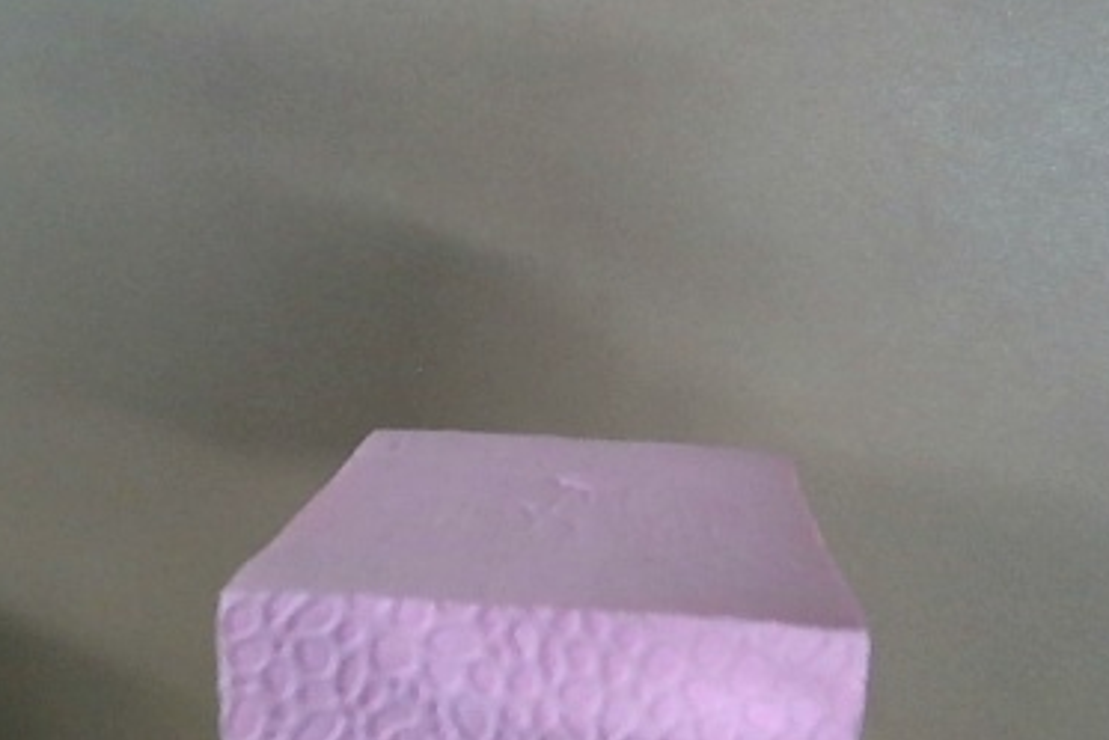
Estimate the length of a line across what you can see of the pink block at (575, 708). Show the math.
Real size ≈ 5.9 cm
Edge pixels: (221, 708), (860, 708)
Apparent size = 860 - 221 = 639 px
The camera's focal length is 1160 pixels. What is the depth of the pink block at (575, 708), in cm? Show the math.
Distance from the camera = focal length * real size / apparent size = 1160 * 5.9 / 639 = 10.7 cm
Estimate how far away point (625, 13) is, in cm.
28.0
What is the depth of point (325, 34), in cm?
28.7
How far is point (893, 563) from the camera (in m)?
0.295
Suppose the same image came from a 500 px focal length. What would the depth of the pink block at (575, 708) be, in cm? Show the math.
Distance from the camera = focal length * real size / apparent size = 500 * 5.9 / 639 = 4.6 cm
